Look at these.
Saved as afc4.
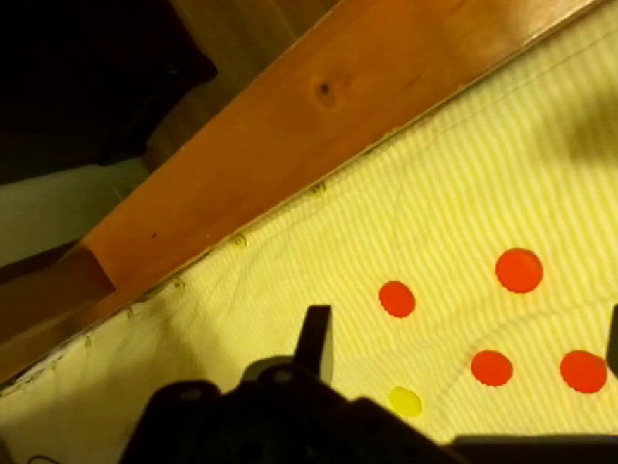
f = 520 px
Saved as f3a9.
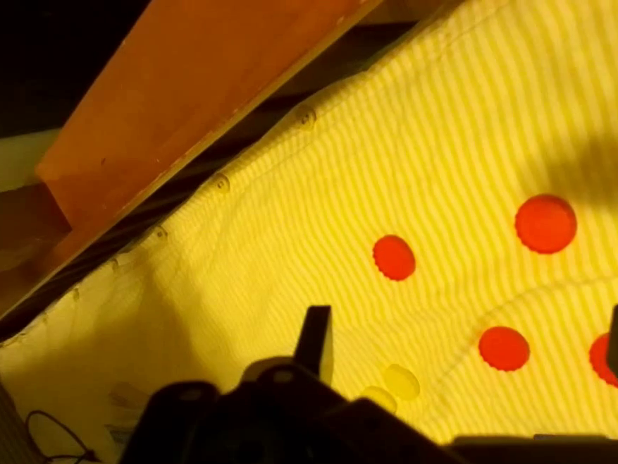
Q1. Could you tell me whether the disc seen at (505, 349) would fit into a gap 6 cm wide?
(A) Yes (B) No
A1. (A)

